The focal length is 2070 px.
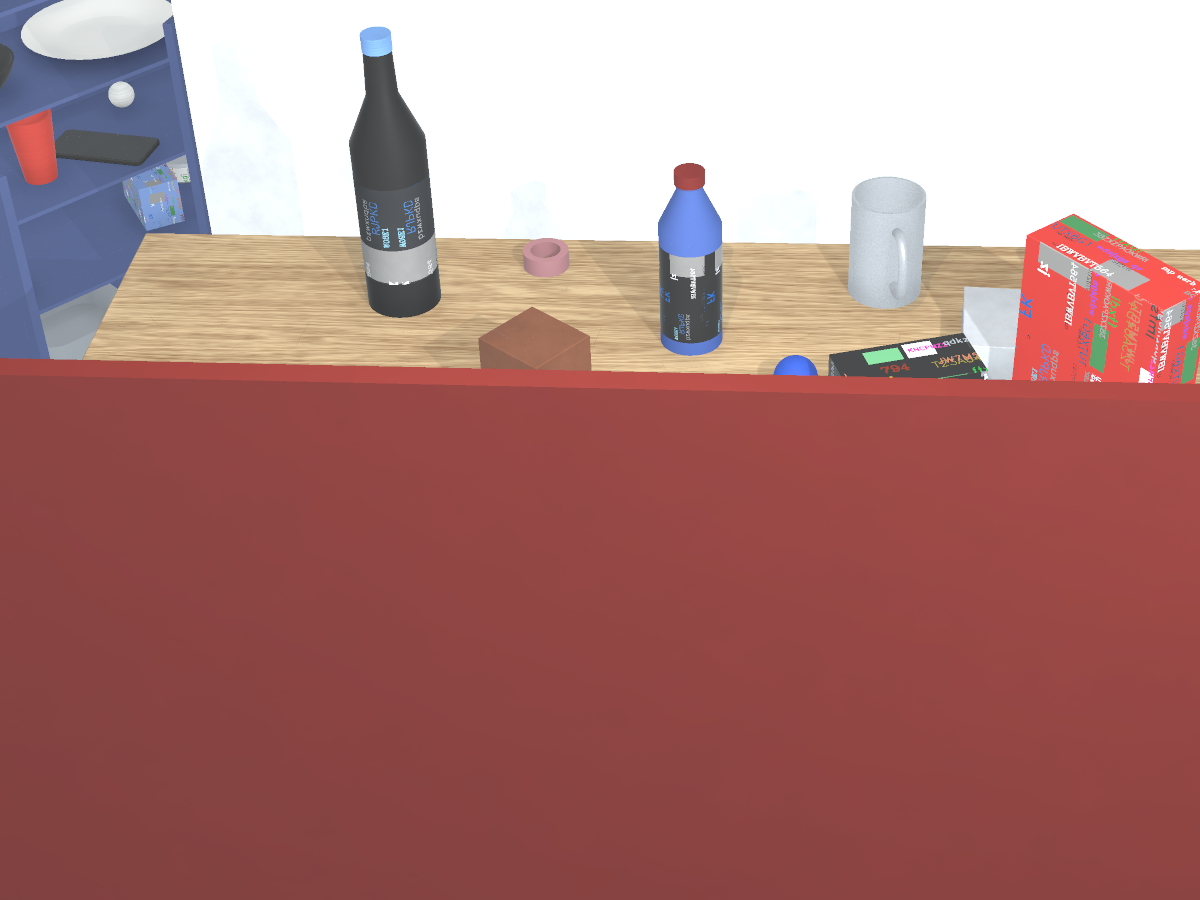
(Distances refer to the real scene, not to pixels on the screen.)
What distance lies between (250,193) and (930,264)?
2.843 feet

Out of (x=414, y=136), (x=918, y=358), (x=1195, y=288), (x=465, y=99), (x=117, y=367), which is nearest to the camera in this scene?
(x=117, y=367)

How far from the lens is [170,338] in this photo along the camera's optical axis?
2114mm

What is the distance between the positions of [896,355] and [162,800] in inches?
30.12

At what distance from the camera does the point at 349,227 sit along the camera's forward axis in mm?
2553

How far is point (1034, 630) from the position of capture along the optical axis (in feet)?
4.84

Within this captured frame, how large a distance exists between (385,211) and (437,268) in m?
0.10

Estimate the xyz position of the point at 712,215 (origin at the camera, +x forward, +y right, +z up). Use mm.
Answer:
(1979, 108, 225)

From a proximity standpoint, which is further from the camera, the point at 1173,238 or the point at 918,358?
the point at 1173,238

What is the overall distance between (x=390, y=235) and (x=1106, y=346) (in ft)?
2.35

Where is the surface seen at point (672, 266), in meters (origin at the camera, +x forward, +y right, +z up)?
(1.997, 0.070, 0.177)

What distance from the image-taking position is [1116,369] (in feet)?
5.91

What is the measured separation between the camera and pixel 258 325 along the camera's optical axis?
212.7 cm

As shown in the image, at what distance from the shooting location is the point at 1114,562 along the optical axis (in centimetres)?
143.2

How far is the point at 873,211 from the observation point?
204.5 centimetres

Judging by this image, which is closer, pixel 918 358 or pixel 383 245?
pixel 918 358

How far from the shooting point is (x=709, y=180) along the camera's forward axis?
2.47 meters
